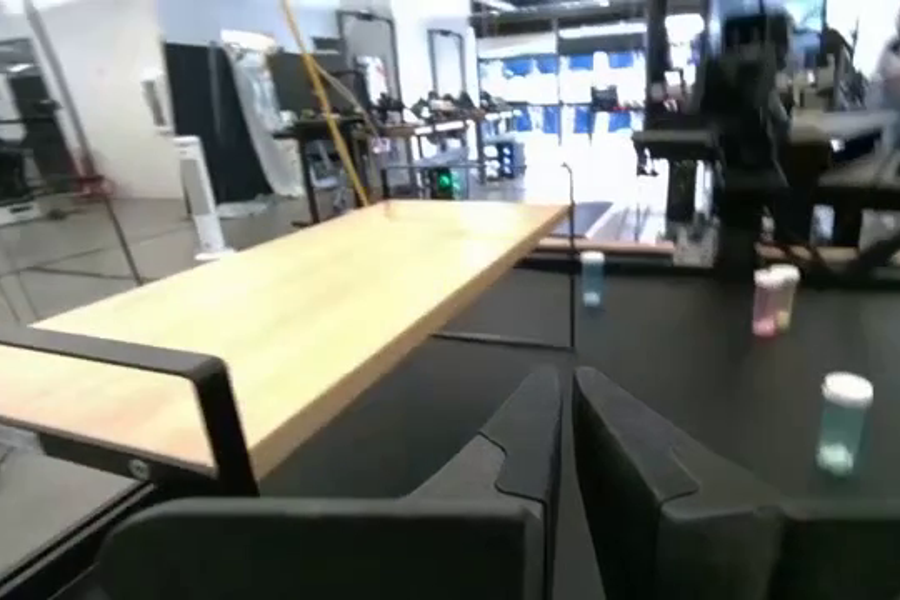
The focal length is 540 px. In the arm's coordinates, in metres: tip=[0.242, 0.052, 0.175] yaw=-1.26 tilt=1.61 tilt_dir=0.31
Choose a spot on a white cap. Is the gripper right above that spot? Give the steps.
White cap: at (844, 389)
Spot straight below the gripper: below the picture
Offset right in the picture ≈ 0.185 m
Offset up in the picture ≈ 0.200 m
Picture right, in the arm's axes = (cos(yaw), sin(yaw)) = (cos(-1.26), sin(-1.26)) = (0.306, -0.952)
Picture up, in the arm's axes = (-sin(yaw), cos(yaw)) = (0.952, 0.306)
Move = offset right × picture right + offset up × picture up = 0.185 × (0.306, -0.952) + 0.200 × (0.952, 0.306) = (0.247, -0.115) m
New position = tip + move = (0.242, 0.052) + (0.247, -0.115) = (0.489, -0.063) m
Distance to move = √(0.247² + (-0.115)²) = 0.272 m
Lined up (within 0.02 m)? 0.272 ≥ 0.02, so no
